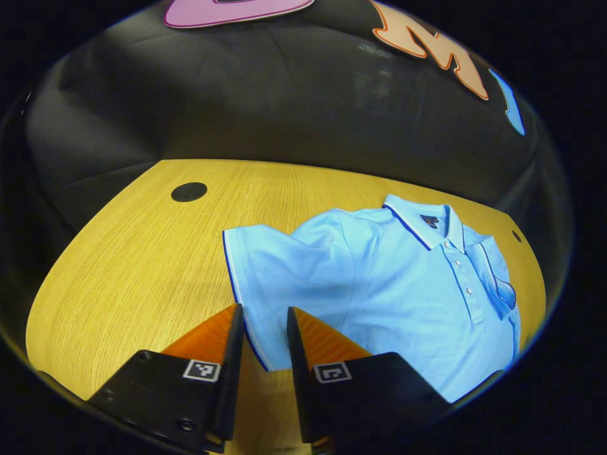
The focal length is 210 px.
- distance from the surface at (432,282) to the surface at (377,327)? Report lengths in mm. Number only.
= 98
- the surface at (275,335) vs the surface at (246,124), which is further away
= surface at (246,124)
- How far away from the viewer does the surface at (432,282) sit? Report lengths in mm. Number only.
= 188
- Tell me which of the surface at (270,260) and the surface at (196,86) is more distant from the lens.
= surface at (196,86)
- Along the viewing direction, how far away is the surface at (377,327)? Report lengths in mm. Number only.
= 144
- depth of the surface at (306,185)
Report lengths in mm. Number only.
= 306
